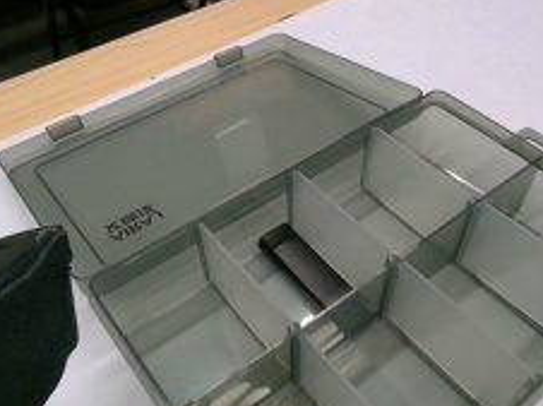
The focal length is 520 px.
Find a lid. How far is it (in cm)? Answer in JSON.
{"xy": [126, 169], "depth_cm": 28.4}
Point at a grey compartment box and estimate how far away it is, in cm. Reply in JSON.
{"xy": [335, 404], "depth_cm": 18.2}
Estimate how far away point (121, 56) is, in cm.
39.9
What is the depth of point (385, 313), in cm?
22.2
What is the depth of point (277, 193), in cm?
23.5
